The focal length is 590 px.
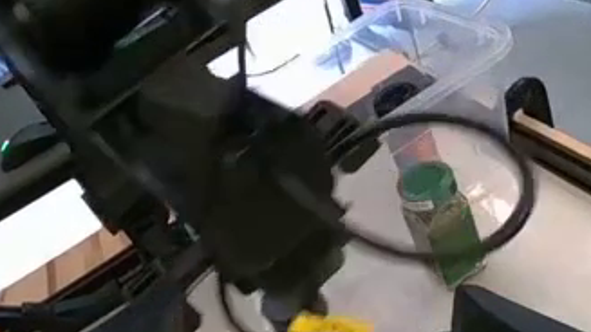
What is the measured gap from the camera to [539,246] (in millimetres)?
506

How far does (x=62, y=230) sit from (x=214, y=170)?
0.74 meters

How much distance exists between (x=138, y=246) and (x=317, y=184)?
0.49 meters

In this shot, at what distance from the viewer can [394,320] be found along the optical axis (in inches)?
19.76

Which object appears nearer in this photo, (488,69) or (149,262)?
(488,69)

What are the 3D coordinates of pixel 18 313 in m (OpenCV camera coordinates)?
(-0.305, 0.162, 0.626)

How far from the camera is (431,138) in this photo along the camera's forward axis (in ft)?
1.88

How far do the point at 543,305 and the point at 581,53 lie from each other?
1883 millimetres

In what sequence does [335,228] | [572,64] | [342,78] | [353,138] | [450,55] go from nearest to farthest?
1. [335,228]
2. [353,138]
3. [450,55]
4. [342,78]
5. [572,64]

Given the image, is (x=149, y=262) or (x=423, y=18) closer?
(x=423, y=18)

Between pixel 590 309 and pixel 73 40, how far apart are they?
0.40 m

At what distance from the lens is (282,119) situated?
0.23 metres

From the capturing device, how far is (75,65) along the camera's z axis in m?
0.25

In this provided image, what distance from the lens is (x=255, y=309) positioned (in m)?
0.58

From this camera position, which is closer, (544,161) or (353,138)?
(353,138)

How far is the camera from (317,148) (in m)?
0.24

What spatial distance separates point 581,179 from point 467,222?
0.14 metres

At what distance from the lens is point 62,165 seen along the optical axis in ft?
3.02

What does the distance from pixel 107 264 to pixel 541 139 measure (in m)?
0.52

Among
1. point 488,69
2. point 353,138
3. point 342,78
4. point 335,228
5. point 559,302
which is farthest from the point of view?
point 342,78

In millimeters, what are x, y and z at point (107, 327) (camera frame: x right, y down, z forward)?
(-28, 24, 84)

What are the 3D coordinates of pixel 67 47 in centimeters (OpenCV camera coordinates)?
(-9.4, -4.9, 24.2)

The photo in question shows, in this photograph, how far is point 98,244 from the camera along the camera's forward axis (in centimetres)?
77.5
